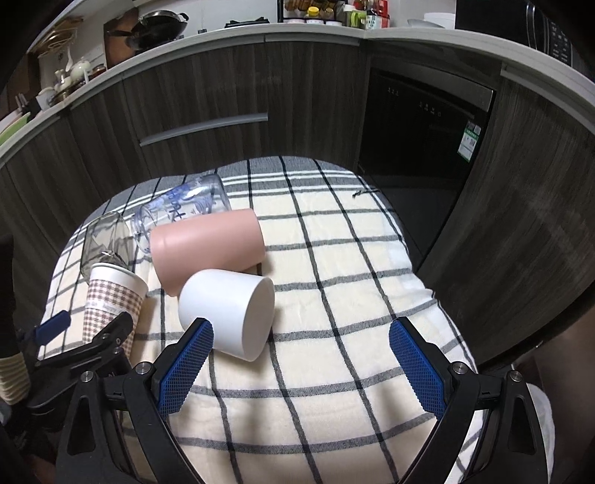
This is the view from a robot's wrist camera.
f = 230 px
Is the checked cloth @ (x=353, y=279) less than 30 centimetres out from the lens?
Yes.
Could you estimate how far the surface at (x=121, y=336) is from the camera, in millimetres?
Maybe 122 millimetres.
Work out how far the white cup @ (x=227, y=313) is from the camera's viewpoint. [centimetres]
14.3 centimetres or so.
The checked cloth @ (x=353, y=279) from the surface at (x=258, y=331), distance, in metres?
About 0.116 metres.
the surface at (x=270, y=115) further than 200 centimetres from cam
No.
